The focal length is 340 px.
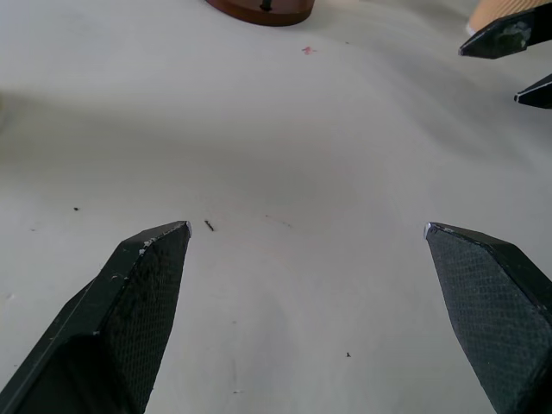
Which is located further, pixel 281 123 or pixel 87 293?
pixel 281 123

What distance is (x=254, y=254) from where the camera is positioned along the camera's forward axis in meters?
0.153

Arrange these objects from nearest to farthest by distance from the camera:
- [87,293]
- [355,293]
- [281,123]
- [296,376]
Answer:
[87,293] < [296,376] < [355,293] < [281,123]

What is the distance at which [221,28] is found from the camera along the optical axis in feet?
0.832

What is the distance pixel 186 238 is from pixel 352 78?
0.655 ft

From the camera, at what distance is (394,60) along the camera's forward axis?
27.8 cm

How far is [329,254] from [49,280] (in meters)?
0.117

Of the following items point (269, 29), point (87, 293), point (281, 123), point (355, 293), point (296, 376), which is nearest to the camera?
point (87, 293)

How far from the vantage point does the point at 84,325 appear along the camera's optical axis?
0.057 meters

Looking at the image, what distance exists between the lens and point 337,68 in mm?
254

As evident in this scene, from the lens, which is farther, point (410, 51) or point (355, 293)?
point (410, 51)

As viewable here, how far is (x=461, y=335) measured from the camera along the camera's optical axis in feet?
0.276

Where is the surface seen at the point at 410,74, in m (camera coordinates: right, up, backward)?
(0.108, 0.107, -0.271)

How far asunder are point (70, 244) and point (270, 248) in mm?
84

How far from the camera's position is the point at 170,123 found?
0.612 ft

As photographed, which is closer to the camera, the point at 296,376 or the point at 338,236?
the point at 296,376

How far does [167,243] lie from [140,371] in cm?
2.9

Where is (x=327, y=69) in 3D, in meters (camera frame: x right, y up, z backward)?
(0.038, 0.102, -0.250)

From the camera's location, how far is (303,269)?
0.507 ft

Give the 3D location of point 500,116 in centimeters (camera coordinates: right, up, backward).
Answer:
(17.7, 7.2, -26.5)

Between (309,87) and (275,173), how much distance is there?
8.4cm

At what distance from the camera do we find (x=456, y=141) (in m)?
0.233
